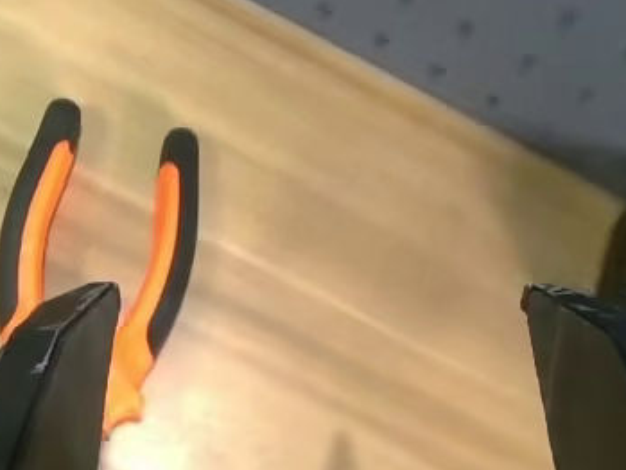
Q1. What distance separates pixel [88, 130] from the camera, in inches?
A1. About 9.3 inches from the camera.

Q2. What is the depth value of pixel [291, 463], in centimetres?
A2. 20.9 centimetres or so.

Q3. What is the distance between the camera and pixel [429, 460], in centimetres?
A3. 22.1 centimetres from the camera.

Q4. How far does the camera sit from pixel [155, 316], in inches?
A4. Looks like 8.1 inches.

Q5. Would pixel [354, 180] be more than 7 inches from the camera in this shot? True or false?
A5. True

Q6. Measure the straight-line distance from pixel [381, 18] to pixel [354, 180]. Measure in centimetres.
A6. 5.8 centimetres or so.

